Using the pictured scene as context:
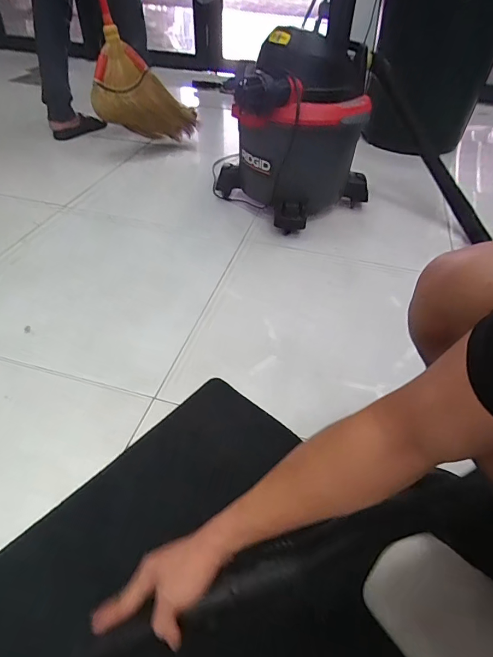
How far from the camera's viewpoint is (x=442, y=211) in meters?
1.26

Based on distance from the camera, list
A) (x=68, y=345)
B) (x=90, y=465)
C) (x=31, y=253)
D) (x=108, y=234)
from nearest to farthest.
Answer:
(x=90, y=465), (x=68, y=345), (x=31, y=253), (x=108, y=234)

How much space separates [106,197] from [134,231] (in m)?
0.19

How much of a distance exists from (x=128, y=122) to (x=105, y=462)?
136.2 cm

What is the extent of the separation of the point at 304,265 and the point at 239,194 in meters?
0.35

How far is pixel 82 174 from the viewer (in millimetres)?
1611

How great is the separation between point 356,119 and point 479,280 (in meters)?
0.84

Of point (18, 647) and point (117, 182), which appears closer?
point (18, 647)

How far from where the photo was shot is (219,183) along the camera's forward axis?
1326 mm

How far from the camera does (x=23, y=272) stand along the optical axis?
101.5 centimetres

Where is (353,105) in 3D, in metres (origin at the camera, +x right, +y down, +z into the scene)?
(0.275, -0.574, 1.015)

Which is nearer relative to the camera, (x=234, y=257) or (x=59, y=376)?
(x=59, y=376)

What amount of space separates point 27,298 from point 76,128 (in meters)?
1.11

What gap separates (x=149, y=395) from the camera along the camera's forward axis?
0.75 m

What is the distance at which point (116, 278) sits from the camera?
105.1 centimetres

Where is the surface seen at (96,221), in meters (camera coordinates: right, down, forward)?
(-0.468, -0.333, 1.232)

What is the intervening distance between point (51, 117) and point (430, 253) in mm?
1594

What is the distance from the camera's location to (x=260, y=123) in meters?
1.04

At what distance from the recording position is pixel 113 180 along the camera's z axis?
1.35 metres

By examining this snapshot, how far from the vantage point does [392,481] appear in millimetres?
371

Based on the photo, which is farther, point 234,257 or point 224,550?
point 234,257

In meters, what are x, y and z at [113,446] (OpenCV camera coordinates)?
(-0.224, 0.200, 0.667)

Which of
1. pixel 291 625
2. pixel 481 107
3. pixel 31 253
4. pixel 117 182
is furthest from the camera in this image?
pixel 481 107
